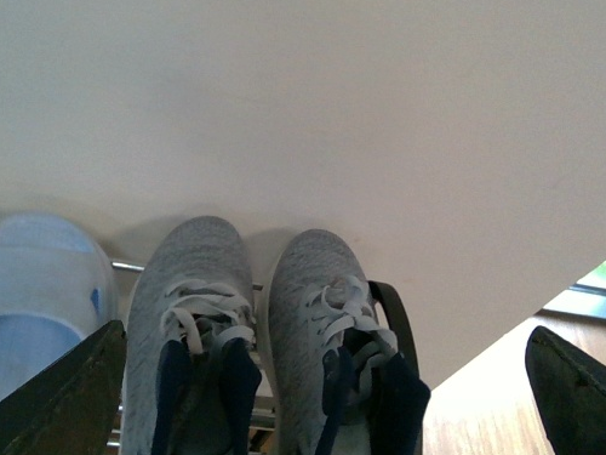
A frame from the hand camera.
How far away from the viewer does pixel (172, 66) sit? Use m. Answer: 0.289 m
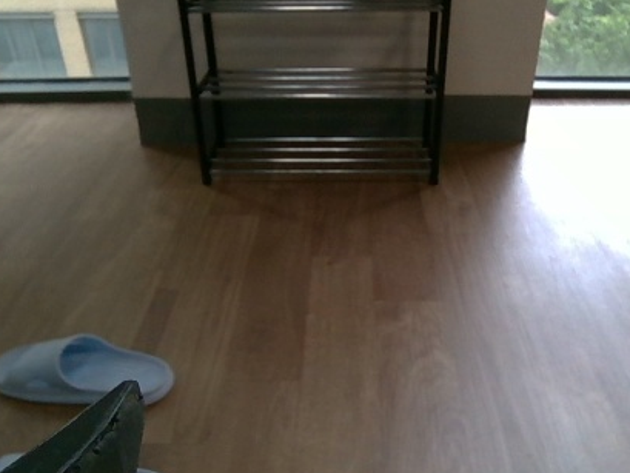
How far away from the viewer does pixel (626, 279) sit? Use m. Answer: 1.010 m
